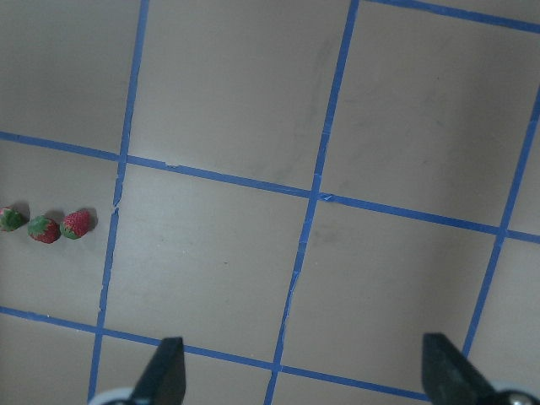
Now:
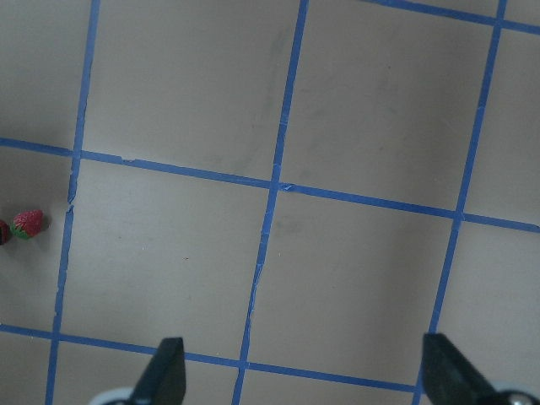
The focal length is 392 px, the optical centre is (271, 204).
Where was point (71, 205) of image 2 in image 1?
[116, 207]
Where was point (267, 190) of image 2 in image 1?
[307, 199]
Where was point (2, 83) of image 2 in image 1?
[54, 88]
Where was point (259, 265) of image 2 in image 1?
[296, 273]
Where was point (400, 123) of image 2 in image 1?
[446, 136]
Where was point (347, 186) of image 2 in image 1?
[388, 198]
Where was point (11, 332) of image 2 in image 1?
[58, 325]
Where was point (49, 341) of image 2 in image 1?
[93, 335]
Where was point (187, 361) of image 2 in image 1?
[223, 361]
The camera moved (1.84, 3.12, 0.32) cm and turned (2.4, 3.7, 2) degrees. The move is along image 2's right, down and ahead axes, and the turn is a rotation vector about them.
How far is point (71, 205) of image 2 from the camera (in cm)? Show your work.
Match in image 1: (116, 207)
Lens distortion: small
Corrected for the turn = (116, 207) rotated by (-2.4, -3.7, -2) degrees = (86, 230)
Parallax in y = 230 - 205 = 25 px
Pixels from centre = 230 - 204 = 26 px
Depth = (focal length * move down - pixels from centre * move ahead) / parallax = (392 * 3.12 - 26 * 0.32) / 25 = (1223.04 - 8.32) / 25 = 1214.72 / 25 = 48.6 cm
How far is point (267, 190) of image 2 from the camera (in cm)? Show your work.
Match in image 1: (307, 199)
Lens distortion: small
Corrected for the turn = (307, 199) rotated by (-2.4, -3.7, -2) degrees = (282, 215)
Parallax in y = 215 - 190 = 25 px
Pixels from centre = 215 - 204 = 11 px
Depth = (focal length * move down - pixels from centre * move ahead) / parallax = (392 * 3.12 - 11 * 0.32) / 25 = (1223.04 - 3.52) / 25 = 1219.52 / 25 = 48.8 cm
